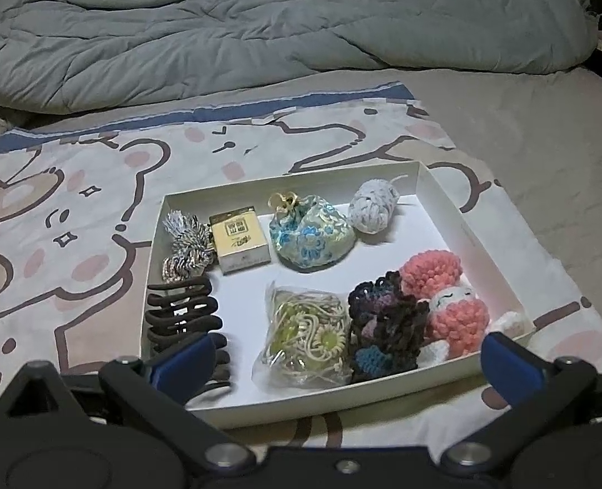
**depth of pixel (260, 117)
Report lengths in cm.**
It's roughly 69 centimetres from the lens.

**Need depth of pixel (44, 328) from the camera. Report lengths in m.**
It's 0.38 metres away.

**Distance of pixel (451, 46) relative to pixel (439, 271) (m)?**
My estimate is 0.73 metres.

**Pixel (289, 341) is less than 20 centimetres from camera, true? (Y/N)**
N

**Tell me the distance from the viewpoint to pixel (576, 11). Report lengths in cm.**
Looks like 82 centimetres.

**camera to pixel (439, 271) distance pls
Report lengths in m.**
0.36 metres.

